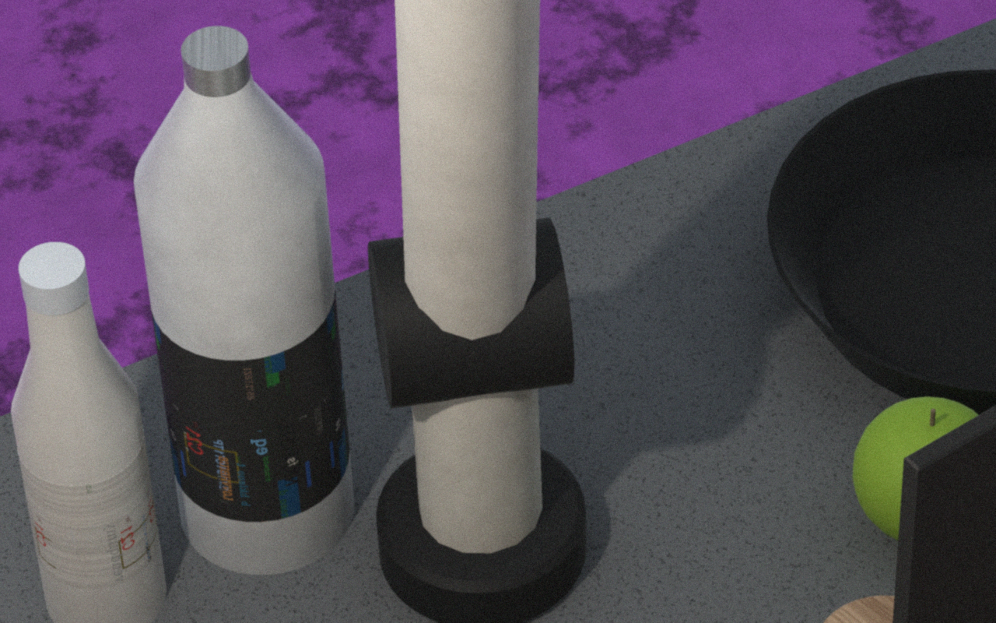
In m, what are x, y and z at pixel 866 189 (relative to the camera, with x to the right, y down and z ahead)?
(0.200, -0.066, 2.042)

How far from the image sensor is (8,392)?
10.617 feet

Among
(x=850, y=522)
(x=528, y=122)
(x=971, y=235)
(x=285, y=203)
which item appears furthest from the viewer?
(x=971, y=235)

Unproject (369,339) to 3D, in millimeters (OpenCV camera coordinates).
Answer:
(-67, 15, 1982)

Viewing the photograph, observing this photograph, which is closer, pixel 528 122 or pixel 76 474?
pixel 528 122

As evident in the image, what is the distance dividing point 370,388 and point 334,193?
4.750 ft

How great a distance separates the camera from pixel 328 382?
71.06 inches

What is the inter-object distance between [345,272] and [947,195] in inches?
52.83

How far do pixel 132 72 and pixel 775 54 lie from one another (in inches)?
23.63

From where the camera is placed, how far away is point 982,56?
6.957ft

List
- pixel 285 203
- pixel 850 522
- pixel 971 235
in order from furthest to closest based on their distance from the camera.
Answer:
pixel 971 235, pixel 850 522, pixel 285 203

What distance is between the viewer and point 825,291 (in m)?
1.990

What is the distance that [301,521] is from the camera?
1.850 metres

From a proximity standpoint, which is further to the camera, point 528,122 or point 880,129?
point 880,129

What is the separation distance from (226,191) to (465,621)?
0.269m

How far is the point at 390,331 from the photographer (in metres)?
1.711

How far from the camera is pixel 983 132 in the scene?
2053 millimetres

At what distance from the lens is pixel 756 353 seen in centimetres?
196.5

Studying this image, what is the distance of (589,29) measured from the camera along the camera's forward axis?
3539 mm

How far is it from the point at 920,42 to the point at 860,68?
0.067 metres

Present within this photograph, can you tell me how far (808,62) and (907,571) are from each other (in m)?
2.155

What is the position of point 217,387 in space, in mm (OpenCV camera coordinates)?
(-132, 36, 1775)
